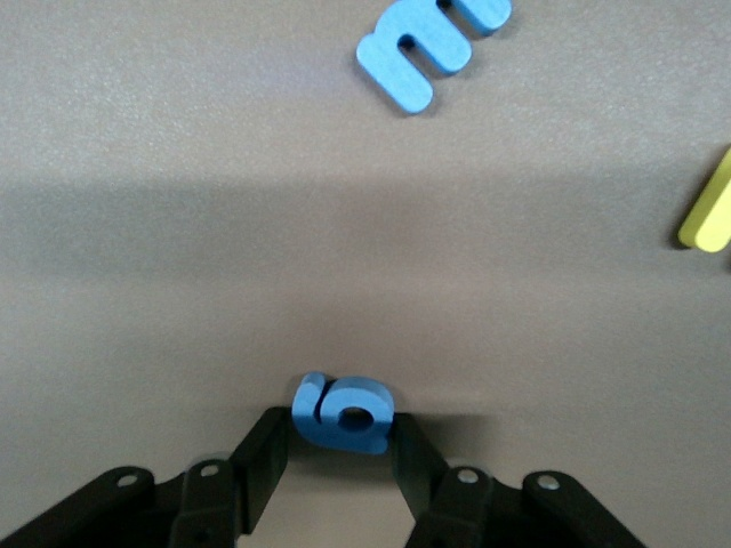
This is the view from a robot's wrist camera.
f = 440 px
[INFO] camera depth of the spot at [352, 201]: 5 in.
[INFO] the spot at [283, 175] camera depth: 5 in.
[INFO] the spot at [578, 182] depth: 5 in.
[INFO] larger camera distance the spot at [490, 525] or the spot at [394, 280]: The spot at [394, 280].
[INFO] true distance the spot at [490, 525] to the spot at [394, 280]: 3 in.
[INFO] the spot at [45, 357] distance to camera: 6 in.
